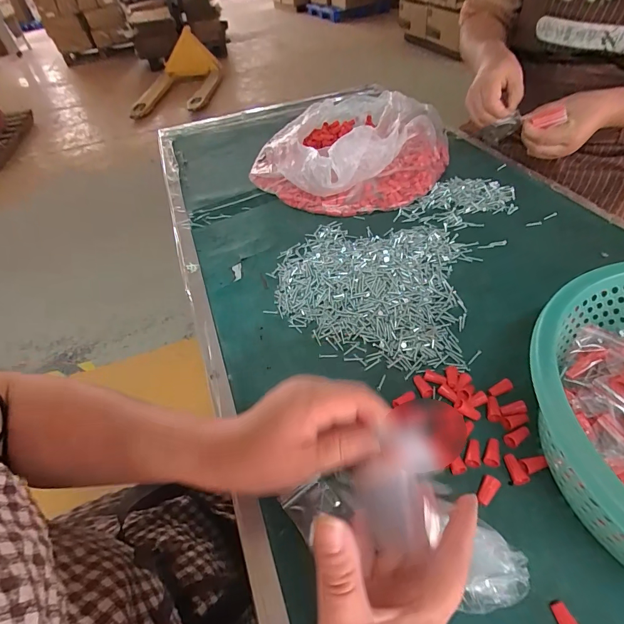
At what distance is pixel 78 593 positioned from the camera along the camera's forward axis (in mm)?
215

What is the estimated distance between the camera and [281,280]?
0.482m

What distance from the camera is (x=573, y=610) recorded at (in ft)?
0.791

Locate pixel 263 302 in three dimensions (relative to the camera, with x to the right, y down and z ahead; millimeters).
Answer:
(-62, -12, 465)

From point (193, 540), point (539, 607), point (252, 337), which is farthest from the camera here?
point (252, 337)

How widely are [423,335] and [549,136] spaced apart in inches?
16.09

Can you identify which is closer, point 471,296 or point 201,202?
point 471,296

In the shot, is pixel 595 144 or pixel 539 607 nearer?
pixel 539 607

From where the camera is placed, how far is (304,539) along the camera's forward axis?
0.281 metres

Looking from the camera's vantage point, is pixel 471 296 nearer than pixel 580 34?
Yes

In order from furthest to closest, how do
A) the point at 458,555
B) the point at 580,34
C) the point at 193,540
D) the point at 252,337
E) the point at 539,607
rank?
the point at 580,34 > the point at 252,337 > the point at 193,540 > the point at 539,607 > the point at 458,555

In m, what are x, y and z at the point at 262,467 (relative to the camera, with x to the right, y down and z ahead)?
(-0.032, 0.099, 0.229)

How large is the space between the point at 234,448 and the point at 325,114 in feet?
2.413

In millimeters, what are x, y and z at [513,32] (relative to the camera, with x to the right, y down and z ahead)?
(390, -542, 700)

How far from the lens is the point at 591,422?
292 mm

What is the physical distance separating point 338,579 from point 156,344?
150.6 centimetres

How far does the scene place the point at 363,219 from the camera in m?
0.572

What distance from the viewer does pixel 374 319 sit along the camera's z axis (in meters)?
0.415

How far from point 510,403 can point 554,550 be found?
0.114 m

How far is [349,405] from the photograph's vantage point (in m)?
0.226

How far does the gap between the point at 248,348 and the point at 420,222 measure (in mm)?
333

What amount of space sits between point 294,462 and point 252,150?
72.3 cm

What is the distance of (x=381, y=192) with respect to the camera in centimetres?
58.2
